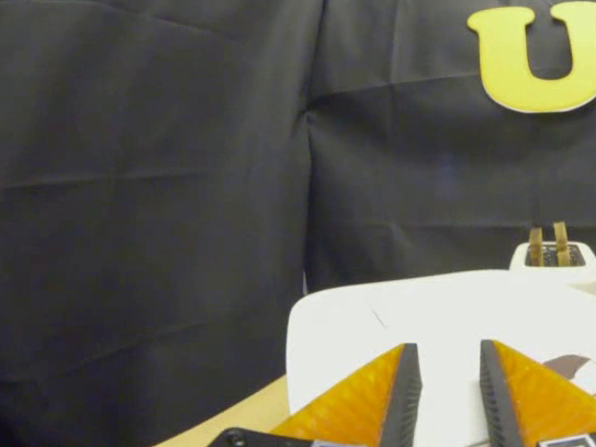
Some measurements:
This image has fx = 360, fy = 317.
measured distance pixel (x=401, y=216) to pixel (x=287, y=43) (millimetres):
667
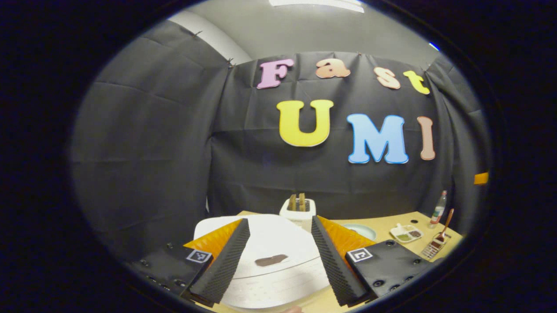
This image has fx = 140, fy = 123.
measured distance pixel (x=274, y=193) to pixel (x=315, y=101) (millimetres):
707
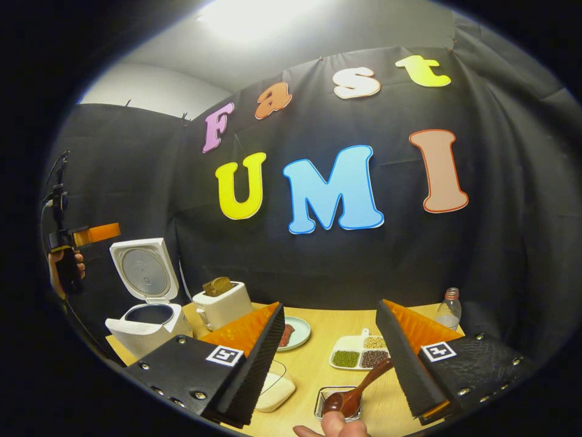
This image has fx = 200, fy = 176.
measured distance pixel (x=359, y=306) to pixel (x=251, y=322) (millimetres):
612
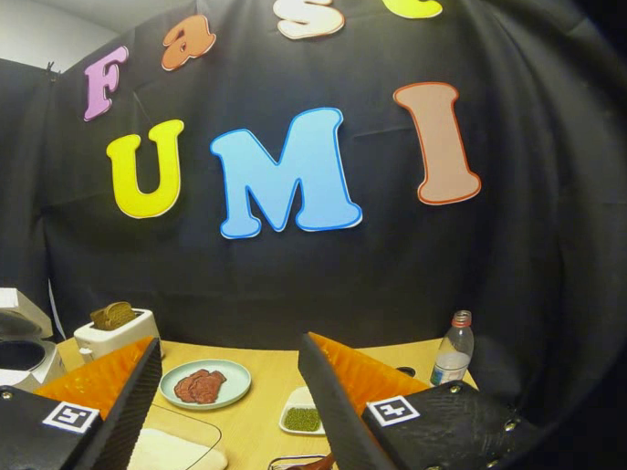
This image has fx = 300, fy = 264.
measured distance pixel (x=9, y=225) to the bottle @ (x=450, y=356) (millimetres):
1402
